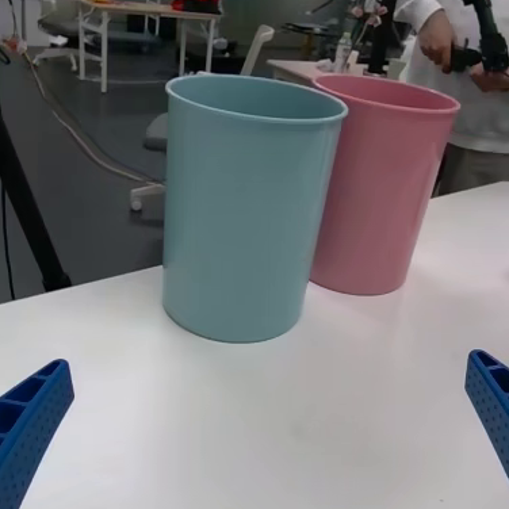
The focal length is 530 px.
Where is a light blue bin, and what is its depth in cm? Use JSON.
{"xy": [248, 183], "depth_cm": 38.1}
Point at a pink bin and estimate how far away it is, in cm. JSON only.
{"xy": [390, 153], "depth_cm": 48.3}
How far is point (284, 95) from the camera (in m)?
0.489
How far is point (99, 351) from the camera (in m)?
0.419
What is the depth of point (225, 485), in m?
0.336
